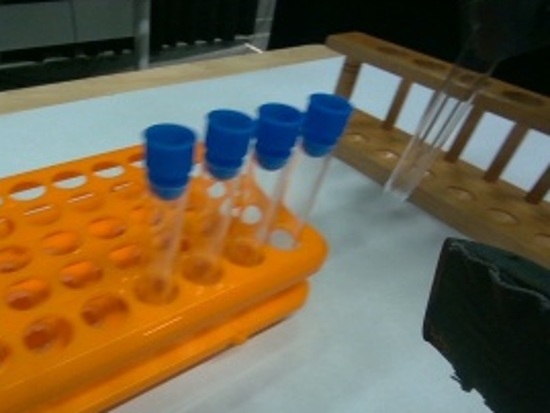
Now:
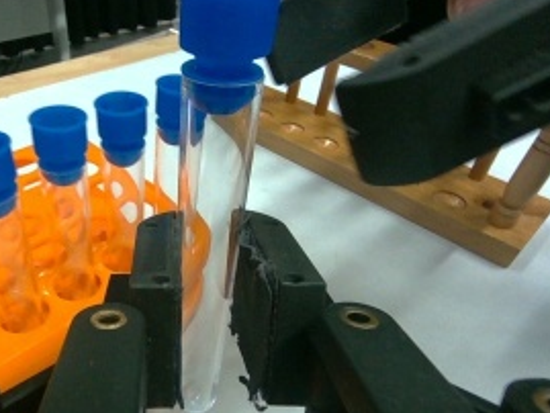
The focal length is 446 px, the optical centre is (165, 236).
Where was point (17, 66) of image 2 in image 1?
[96, 66]
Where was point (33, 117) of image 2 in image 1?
[211, 117]
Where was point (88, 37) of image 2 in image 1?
[166, 45]
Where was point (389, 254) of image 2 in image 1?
hidden
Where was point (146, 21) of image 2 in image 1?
[224, 34]
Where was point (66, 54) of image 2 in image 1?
[144, 59]
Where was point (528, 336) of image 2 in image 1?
out of view
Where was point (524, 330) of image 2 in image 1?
out of view
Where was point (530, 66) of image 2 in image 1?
moved
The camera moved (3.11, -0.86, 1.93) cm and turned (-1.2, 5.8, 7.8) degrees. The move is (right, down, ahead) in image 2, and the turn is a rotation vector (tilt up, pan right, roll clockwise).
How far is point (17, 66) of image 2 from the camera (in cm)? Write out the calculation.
In image 1: (96, 66)
Lens distortion: small
Without the rotation = (96, 66) rotated by (1.2, -5.8, -7.8) degrees = (24, 65)
Shift in x = 24 − 17 = 7 px, too small to triangulate
Estimated depth ≈ 202.2 cm
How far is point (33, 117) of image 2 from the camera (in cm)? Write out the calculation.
In image 1: (211, 117)
Lens distortion: small
Without the rotation = (211, 117) rotated by (1.2, -5.8, -7.8) degrees = (149, 105)
Shift in x = 149 − 33 = 116 px
Pixels from centre = 149 − 165 = -16 px
Depth = (focal length × move right − pixels from centre × move ahead) / shift = (446 × 3.11 − (-16) × 1.93) / 116 = (1387.06 − (-30.88)) / 116 = 1417.94 / 116 = 12.2 cm
